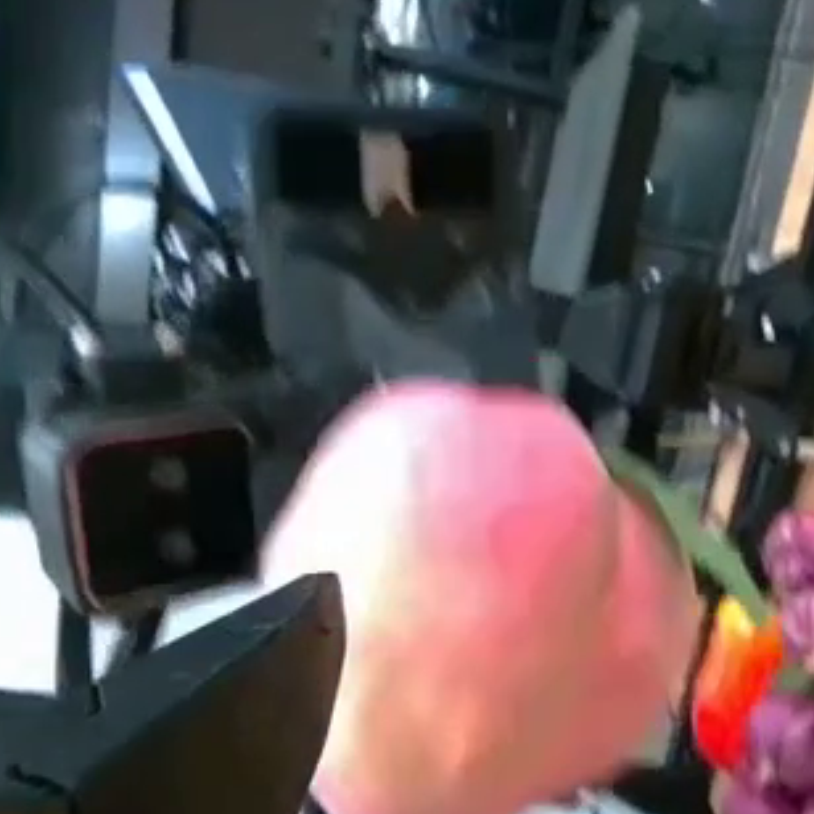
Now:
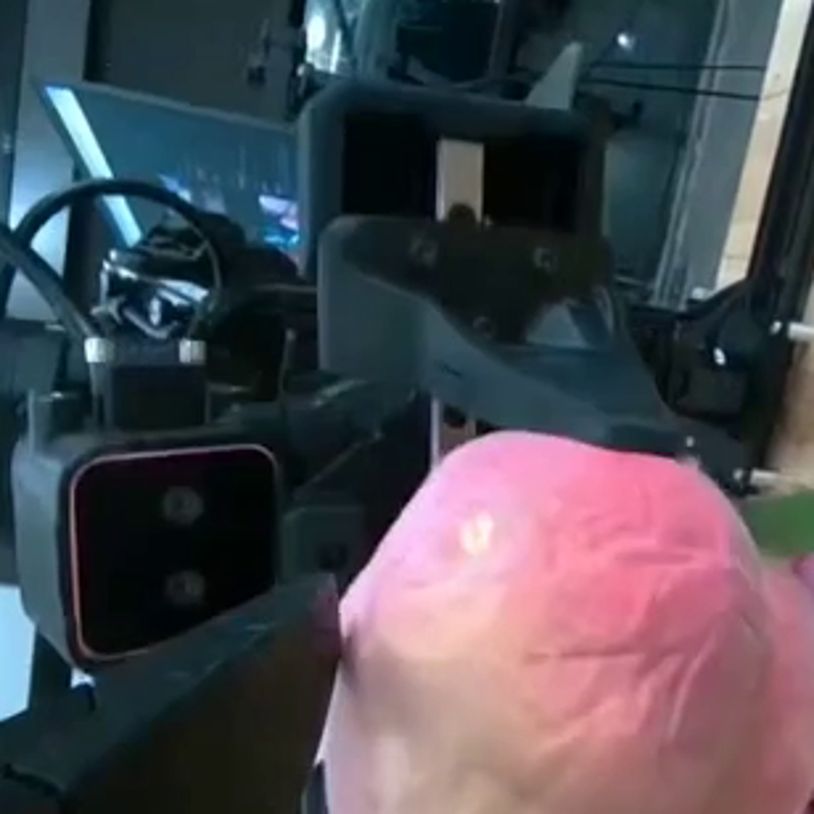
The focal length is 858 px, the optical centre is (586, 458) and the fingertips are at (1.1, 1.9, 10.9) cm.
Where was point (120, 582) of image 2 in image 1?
[118, 543]
